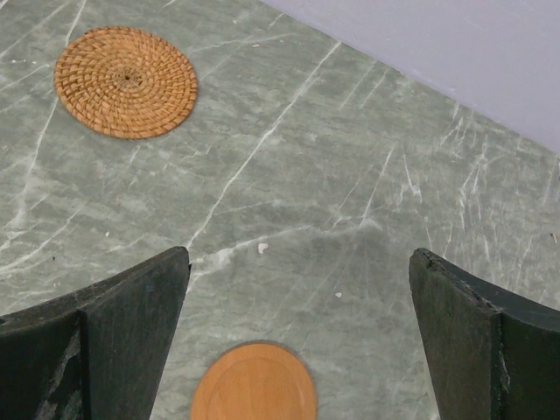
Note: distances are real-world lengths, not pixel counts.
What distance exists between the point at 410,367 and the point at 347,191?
0.166 meters

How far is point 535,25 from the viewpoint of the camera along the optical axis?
0.337m

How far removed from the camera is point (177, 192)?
0.311m

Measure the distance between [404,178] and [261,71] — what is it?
0.179 metres

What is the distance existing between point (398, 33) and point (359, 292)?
0.274 metres

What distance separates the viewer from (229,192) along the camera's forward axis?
1.059ft

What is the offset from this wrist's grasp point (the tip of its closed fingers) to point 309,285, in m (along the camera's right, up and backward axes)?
(0.017, -0.045, -0.167)

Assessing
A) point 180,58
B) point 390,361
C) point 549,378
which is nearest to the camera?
point 549,378

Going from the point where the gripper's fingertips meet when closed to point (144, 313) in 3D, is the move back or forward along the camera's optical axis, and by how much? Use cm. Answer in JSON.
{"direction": "back", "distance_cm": 3.4}

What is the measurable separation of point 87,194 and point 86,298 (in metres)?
0.219

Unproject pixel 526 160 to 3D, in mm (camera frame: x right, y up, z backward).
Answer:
(306, 61, -444)

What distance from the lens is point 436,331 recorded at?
113 mm

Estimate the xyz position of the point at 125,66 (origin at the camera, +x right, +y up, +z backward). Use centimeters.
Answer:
(-12.9, 12.0, -32.9)

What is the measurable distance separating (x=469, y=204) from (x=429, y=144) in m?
0.078

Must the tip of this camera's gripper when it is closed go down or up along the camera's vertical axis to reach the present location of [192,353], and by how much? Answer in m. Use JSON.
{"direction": "down", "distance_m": 0.084}

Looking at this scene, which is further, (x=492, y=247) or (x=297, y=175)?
(x=492, y=247)

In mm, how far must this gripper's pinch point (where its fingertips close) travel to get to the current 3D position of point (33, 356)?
93

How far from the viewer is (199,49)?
0.359 m

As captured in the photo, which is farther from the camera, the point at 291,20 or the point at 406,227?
the point at 291,20

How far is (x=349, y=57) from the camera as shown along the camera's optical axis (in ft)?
1.350

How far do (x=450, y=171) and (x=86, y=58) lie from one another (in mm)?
363

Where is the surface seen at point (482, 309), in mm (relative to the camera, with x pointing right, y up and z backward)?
(45, -22, -81)

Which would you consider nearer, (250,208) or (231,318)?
(231,318)

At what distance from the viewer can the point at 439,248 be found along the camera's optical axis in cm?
36.6

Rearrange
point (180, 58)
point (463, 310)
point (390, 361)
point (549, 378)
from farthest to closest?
point (180, 58)
point (390, 361)
point (463, 310)
point (549, 378)

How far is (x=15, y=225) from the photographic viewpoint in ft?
0.894

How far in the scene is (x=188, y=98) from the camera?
337 mm
